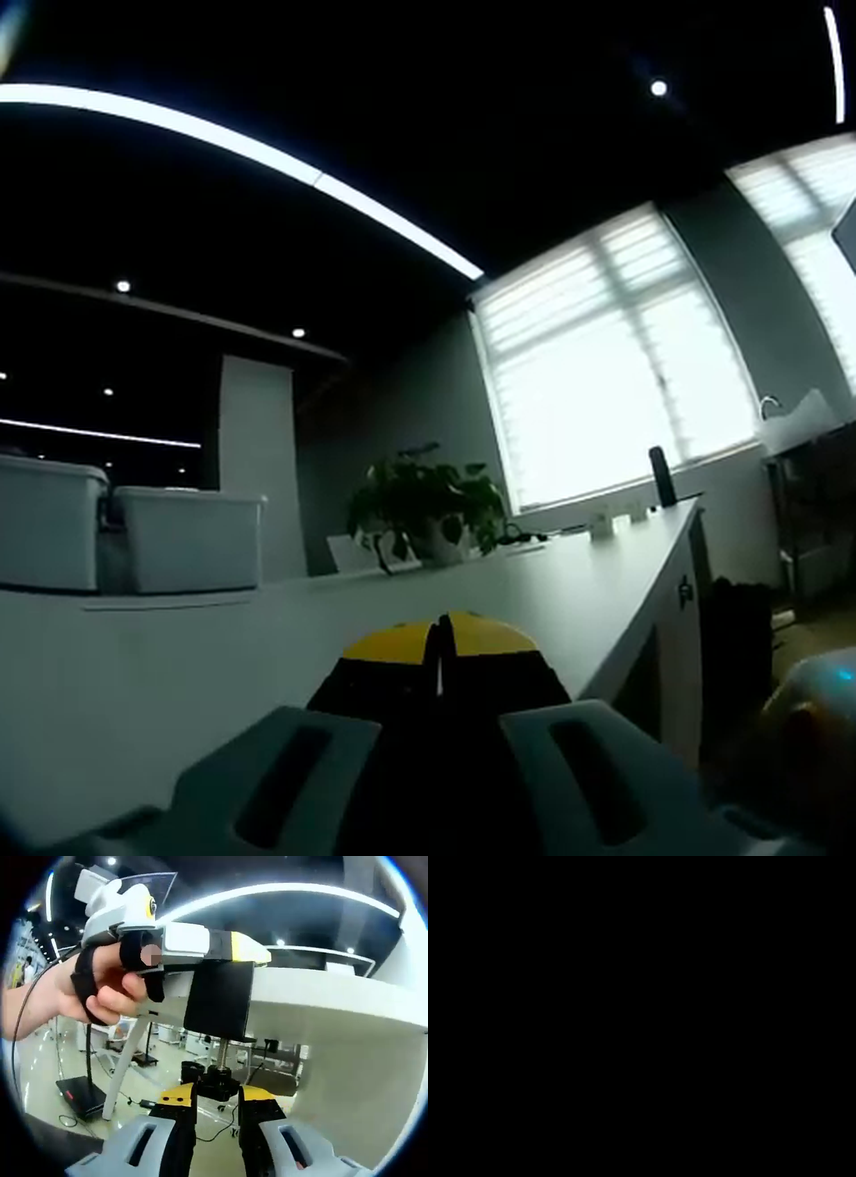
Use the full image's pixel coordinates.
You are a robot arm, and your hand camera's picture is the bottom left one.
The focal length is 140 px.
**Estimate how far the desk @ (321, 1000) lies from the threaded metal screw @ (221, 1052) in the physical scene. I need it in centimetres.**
The distance is about 8 centimetres.

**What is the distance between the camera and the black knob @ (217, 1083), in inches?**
Looks like 4 inches.

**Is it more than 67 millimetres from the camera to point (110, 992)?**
Yes.

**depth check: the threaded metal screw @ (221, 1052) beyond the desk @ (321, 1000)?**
Yes.

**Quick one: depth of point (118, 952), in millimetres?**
Its depth is about 77 millimetres.

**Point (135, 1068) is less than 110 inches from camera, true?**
Yes.

